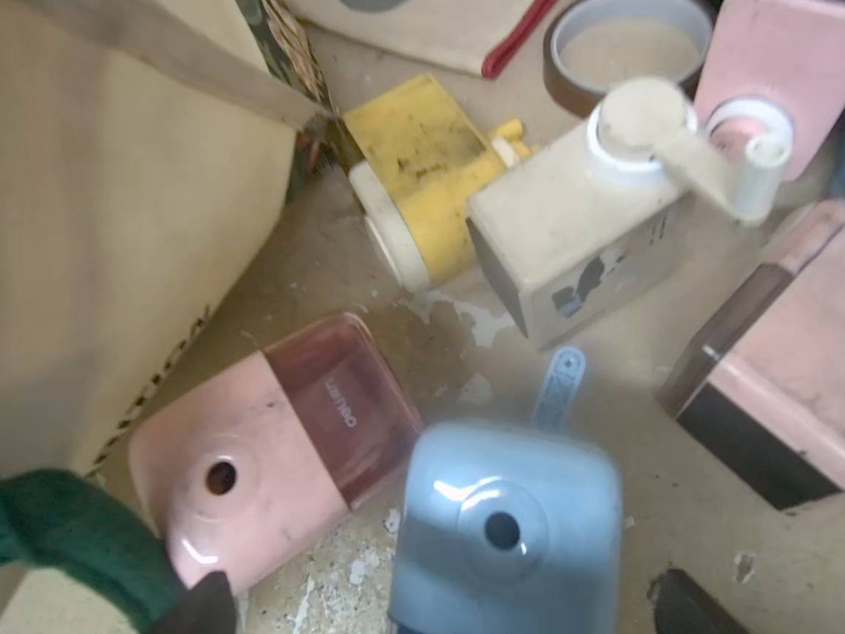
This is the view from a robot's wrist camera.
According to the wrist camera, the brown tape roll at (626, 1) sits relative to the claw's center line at 116 mm up.
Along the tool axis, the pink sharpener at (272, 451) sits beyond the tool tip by 45 mm.
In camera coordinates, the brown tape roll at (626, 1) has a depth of 286 mm.
